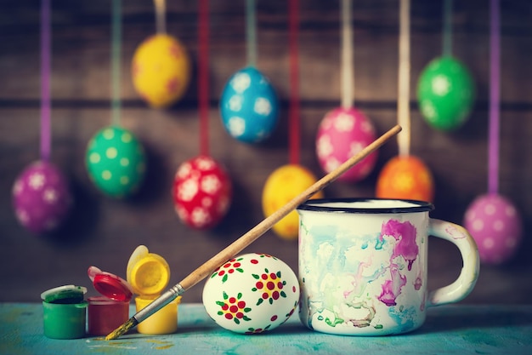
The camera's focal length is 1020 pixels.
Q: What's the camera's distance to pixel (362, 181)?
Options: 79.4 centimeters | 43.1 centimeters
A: 79.4 centimeters
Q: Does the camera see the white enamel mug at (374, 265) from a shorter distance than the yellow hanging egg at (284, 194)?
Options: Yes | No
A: Yes
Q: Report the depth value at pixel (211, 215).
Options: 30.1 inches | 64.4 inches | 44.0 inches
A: 30.1 inches
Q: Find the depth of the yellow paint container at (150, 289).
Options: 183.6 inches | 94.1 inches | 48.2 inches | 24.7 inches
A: 24.7 inches
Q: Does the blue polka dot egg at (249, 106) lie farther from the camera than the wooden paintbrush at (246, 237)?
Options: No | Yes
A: Yes
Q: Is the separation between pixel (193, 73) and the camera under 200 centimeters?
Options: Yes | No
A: Yes
